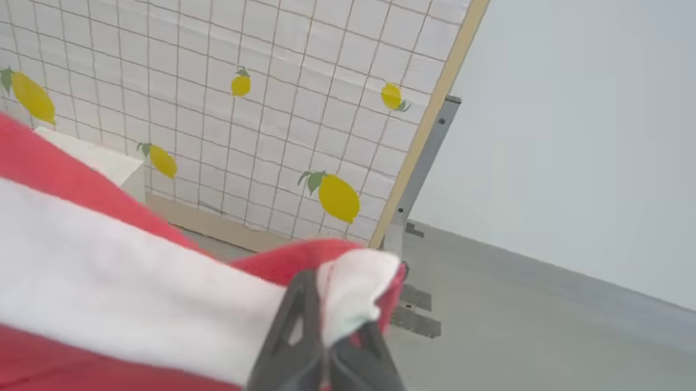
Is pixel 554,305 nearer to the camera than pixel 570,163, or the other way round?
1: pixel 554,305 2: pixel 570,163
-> 2
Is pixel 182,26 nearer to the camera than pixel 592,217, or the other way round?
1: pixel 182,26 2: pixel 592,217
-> 1
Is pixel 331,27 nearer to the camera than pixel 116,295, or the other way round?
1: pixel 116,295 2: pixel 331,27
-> 1
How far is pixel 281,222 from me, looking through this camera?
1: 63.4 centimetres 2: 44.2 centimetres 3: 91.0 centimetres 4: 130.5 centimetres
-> 3
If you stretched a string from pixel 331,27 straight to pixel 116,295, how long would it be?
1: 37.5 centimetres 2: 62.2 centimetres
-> 2
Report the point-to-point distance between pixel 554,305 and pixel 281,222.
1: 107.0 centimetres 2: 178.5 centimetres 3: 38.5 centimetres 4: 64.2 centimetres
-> 4
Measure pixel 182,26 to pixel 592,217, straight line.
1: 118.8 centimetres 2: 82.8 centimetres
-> 2
